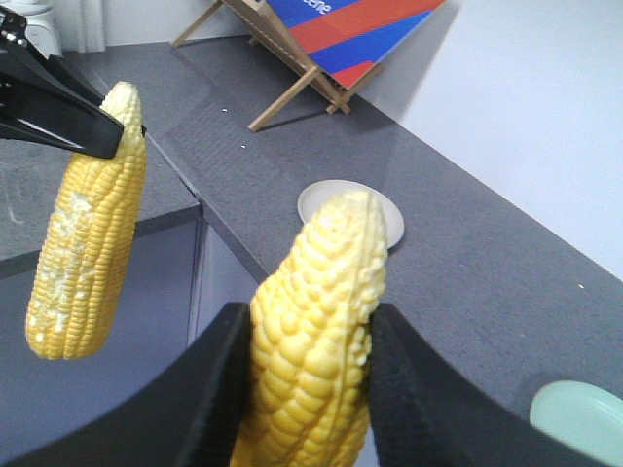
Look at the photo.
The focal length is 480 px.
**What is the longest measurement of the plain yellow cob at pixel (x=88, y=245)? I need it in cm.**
Approximately 17.6cm.

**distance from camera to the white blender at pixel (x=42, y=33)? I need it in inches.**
It's 36.8in away.

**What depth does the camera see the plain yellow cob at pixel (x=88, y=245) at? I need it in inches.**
That's 11.4in.

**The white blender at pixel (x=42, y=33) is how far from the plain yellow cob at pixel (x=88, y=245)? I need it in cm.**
Estimated: 84.1cm.

